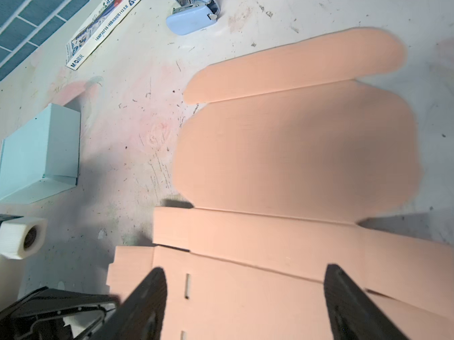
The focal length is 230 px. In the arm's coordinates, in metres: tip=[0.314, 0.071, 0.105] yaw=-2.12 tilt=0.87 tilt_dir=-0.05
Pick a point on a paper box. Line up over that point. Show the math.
Paper box: at (294, 146)
Spot straight below the gripper: (299, 249)
Offset right in the picture ~ 0.001 m
Offset up in the picture ~ 0.075 m
Picture right, in the arm's axes = (cos(yaw), sin(yaw)) = (cos(-2.12), sin(-2.12)) = (-0.522, -0.853)
Picture up, in the arm's axes = (-sin(yaw), cos(yaw)) = (0.853, -0.522)
Move = offset right * picture right + offset up * picture up = 0.001 * (-0.522, -0.853) + 0.075 * (0.853, -0.522) = (0.063, -0.040) m
New position = tip + move = (0.314, 0.071) + (0.063, -0.040) = (0.377, 0.031) m
Length of the move = sqrt(0.063**2 + (-0.040)**2) = 0.075 m
Lined up to begin with (within 0.02 m)? 0.075 >= 0.02, so no
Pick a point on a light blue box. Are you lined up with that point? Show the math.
Light blue box: at (39, 153)
Spot straight below the gripper: (299, 249)
Offset right in the picture ~ -0.351 m
Offset up in the picture ~ 0.104 m
Picture right, in the arm's axes = (cos(yaw), sin(yaw)) = (cos(-2.12), sin(-2.12)) = (-0.522, -0.853)
Picture up, in the arm's axes = (-sin(yaw), cos(yaw)) = (0.853, -0.522)
Move = offset right * picture right + offset up * picture up = -0.351 * (-0.522, -0.853) + 0.104 * (0.853, -0.522) = (0.272, 0.245) m
New position = tip + move = (0.314, 0.071) + (0.272, 0.245) = (0.586, 0.316) m
Length of the move = sqrt(0.272**2 + 0.245**2) = 0.366 m
Lined up (within 0.02 m)? 0.366 >= 0.02, so no
